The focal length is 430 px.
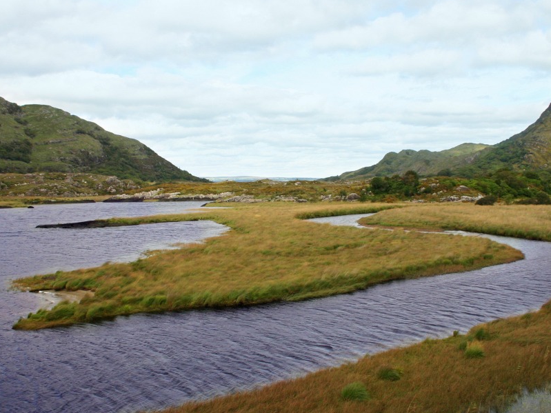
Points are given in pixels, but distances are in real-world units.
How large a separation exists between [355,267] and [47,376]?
25044 millimetres

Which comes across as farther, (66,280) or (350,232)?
(350,232)

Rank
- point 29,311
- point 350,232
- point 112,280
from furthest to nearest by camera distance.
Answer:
point 350,232, point 112,280, point 29,311

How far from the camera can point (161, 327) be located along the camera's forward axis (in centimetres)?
2508

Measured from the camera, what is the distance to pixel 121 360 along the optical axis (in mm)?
20190

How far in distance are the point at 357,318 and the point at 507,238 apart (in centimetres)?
4228

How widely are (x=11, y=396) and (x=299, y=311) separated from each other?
16027mm

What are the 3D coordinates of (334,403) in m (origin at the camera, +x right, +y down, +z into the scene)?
(1.90, 6.32, 13.68)

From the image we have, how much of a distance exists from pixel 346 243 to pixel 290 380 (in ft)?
111

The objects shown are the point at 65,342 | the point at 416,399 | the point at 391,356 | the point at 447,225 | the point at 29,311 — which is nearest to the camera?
the point at 416,399

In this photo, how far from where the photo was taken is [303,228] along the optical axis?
209 ft

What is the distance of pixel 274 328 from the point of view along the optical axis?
24.3 metres

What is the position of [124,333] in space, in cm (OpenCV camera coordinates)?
(-852, 719, 2421)

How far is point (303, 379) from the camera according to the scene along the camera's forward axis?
16306 mm

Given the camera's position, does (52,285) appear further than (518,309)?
Yes

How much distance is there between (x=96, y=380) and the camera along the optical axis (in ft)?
59.0

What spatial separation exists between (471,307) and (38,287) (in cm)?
3206

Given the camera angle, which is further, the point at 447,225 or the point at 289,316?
the point at 447,225

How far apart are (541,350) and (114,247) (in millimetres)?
51483

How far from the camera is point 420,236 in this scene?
52.8 metres

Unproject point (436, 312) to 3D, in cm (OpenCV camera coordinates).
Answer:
(987, 655, 2622)

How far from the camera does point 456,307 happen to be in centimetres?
2720

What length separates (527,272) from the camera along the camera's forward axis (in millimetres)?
36712
